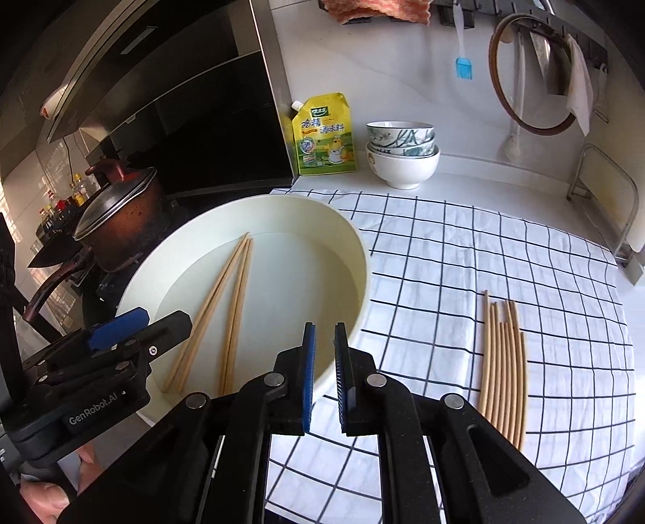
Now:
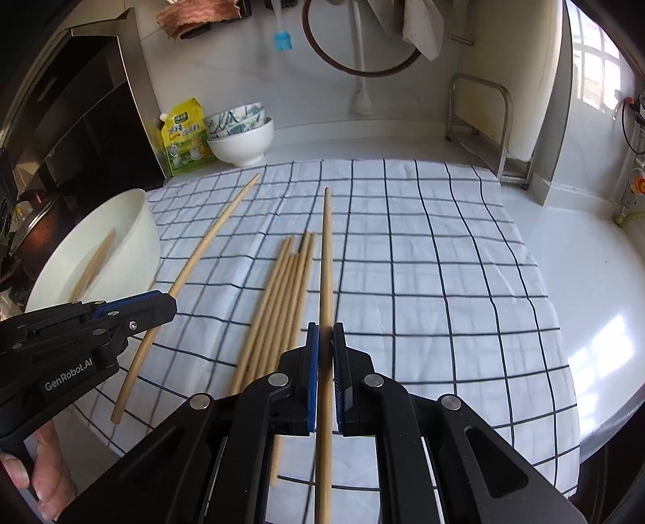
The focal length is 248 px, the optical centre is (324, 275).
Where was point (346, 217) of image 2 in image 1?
[532, 286]
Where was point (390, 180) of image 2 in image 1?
[552, 250]
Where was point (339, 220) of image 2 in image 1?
[528, 289]
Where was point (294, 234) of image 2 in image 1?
[501, 299]
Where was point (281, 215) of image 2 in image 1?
[480, 272]
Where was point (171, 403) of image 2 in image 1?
hidden
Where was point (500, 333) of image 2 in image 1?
[612, 396]
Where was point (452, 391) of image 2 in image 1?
[590, 434]
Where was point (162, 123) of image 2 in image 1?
[294, 112]
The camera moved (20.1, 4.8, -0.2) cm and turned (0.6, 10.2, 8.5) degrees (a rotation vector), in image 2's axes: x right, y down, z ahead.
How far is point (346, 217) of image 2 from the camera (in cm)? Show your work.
In image 1: (532, 286)
Lens distortion: too large to triangulate
Depth ~ 28.5 cm
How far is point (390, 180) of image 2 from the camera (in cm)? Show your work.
In image 1: (552, 250)
Lens distortion: too large to triangulate
Depth ~ 32.1 cm
